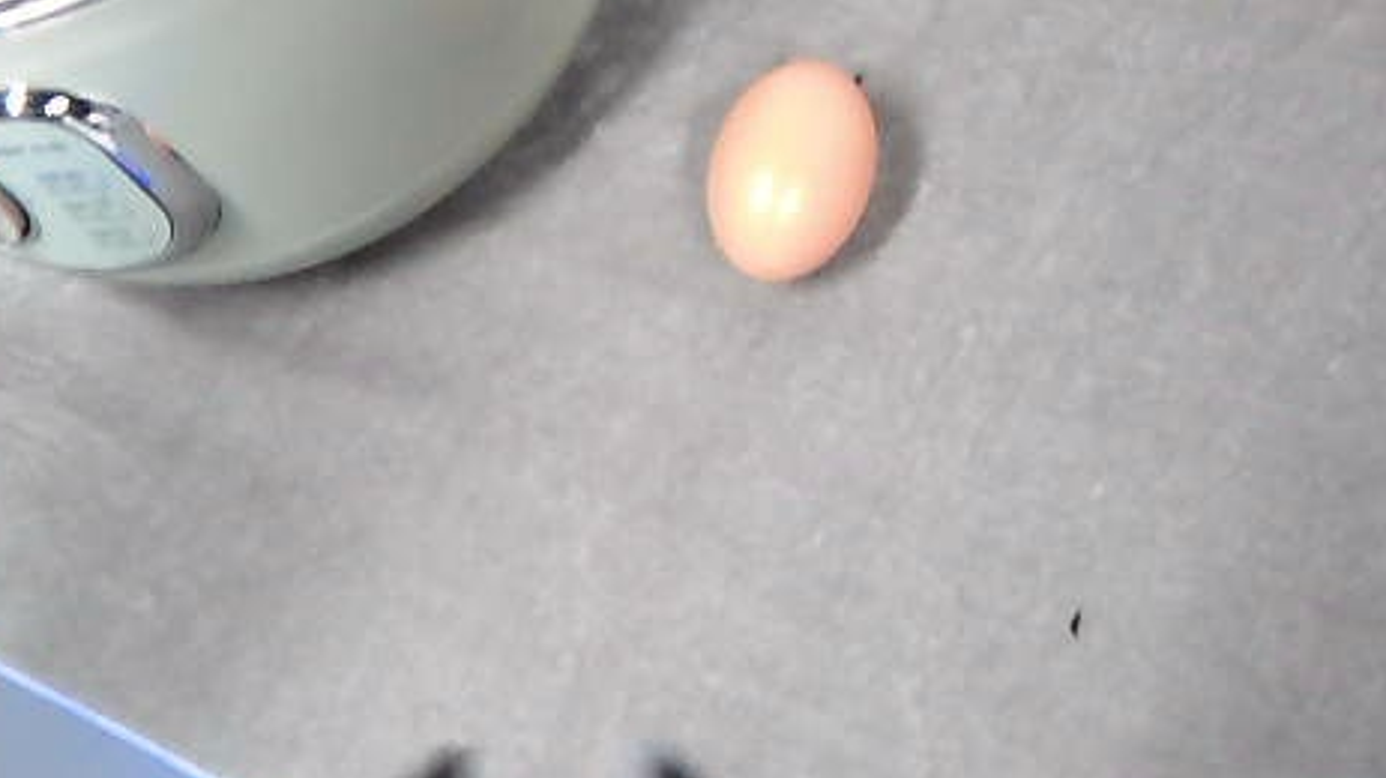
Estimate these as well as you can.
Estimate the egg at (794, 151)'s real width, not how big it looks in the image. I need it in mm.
43 mm.

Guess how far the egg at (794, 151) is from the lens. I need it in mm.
344 mm.

